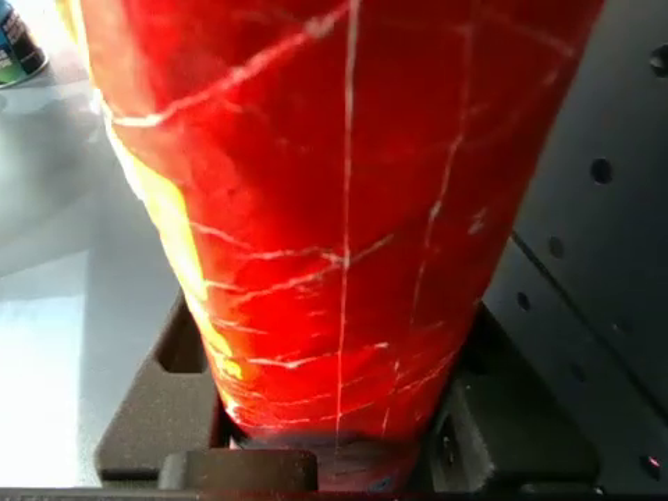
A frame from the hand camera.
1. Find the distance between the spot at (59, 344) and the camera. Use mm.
The depth is 183 mm.
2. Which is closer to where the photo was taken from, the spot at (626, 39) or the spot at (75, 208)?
Going with the spot at (626, 39).
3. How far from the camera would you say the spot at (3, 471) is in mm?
The spot at (3, 471) sits about 150 mm away.
